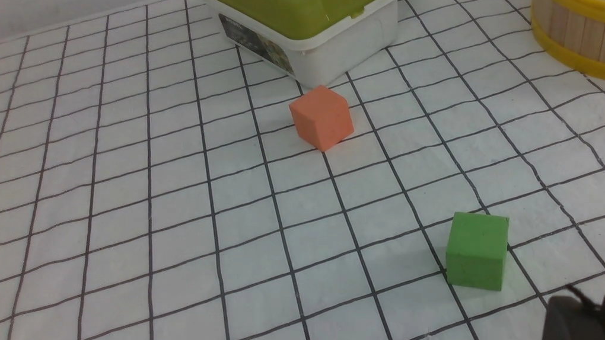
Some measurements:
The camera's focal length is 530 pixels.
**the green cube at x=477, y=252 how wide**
Approximately 3.6 centimetres.

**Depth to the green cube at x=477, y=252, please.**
Roughly 32.2 centimetres.

